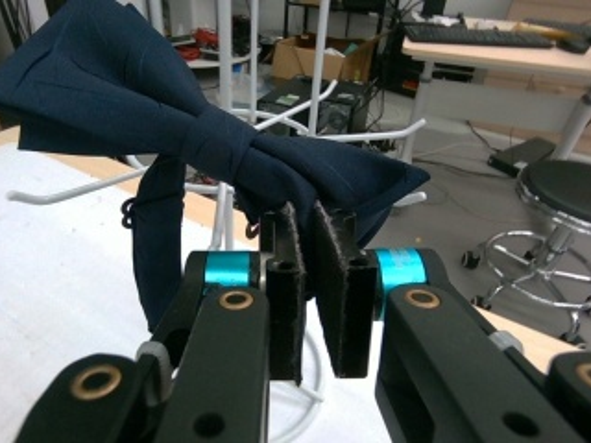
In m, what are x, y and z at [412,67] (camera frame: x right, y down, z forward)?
(0.717, -0.951, 2.533)

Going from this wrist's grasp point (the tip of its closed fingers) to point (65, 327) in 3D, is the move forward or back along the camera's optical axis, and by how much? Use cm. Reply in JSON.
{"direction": "forward", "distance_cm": 22.9}

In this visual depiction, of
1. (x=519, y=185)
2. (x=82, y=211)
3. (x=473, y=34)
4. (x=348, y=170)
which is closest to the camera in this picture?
(x=348, y=170)

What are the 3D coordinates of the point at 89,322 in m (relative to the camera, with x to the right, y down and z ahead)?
(-0.187, 0.092, 0.349)

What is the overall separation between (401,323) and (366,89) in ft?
5.970

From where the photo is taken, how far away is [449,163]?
198.7cm

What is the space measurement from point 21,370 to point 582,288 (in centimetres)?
159.8

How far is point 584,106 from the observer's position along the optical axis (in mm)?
1488

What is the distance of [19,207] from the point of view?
47.3 cm

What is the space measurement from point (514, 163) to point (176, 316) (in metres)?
2.132

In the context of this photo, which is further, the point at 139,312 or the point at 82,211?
the point at 82,211

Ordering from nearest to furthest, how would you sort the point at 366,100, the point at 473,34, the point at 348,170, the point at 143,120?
the point at 143,120 → the point at 348,170 → the point at 473,34 → the point at 366,100

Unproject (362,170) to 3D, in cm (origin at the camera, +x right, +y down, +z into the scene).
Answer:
(2.1, -1.6, 12.9)

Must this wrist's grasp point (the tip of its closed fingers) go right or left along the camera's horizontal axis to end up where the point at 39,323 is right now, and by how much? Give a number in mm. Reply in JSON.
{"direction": "left", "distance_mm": 231}

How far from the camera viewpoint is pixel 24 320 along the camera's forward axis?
0.343 meters

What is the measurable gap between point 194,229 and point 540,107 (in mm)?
1581

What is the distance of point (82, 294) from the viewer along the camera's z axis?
374 millimetres

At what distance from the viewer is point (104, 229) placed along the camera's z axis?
1.483 feet

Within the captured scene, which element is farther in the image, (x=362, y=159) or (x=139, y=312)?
(x=139, y=312)

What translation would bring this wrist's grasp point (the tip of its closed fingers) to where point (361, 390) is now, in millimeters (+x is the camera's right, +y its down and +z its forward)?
(52, 126, 210)

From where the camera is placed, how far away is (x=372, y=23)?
106.32 inches

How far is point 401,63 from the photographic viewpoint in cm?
252.4

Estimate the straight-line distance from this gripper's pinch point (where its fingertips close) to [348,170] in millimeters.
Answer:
33

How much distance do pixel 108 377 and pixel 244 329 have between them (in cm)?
2.1

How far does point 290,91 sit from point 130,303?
4.671 feet

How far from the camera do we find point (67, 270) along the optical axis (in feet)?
1.301

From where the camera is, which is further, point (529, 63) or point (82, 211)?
point (529, 63)
